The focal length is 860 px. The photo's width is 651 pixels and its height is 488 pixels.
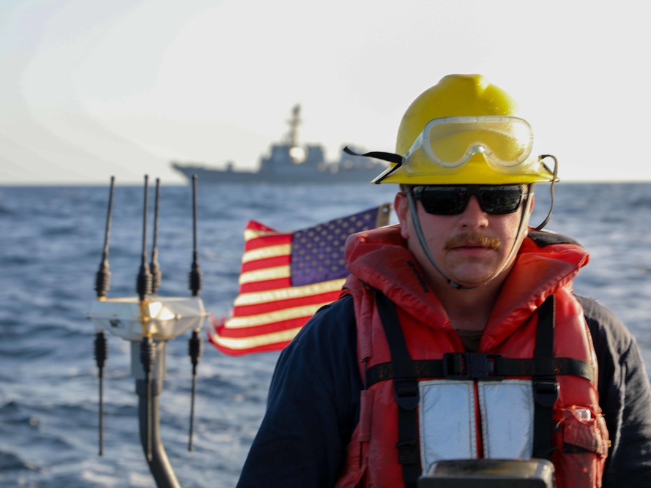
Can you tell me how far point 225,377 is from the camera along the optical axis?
429 inches

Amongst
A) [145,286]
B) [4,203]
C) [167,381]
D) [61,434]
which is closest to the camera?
[145,286]

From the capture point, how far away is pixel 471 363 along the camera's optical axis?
7.90ft

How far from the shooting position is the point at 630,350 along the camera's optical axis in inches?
99.6

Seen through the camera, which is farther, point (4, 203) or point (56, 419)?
point (4, 203)

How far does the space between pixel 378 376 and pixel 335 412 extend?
0.16m

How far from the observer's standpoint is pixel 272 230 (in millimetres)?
6492

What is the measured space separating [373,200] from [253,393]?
218 feet

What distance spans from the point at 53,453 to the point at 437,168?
6.97 meters

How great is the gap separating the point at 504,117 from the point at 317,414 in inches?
39.8

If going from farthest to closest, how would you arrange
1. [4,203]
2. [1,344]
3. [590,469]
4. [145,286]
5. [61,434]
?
[4,203] → [1,344] → [61,434] → [145,286] → [590,469]

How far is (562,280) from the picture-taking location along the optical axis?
2485mm

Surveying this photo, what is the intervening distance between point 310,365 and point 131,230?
3377cm

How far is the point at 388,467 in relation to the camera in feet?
7.59

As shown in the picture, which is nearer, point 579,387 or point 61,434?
point 579,387

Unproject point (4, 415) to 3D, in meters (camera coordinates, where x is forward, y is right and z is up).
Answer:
(9.49, -3.54, -1.90)

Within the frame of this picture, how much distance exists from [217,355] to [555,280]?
9861mm

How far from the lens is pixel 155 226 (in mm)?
4761

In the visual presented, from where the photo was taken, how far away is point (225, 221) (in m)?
39.8

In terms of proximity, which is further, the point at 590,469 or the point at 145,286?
the point at 145,286

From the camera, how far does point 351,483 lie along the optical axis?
92.3 inches

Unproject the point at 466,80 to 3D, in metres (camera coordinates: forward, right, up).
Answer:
(2.58, 0.42, 0.49)

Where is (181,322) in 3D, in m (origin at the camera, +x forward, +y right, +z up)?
(4.66, -0.78, -0.42)
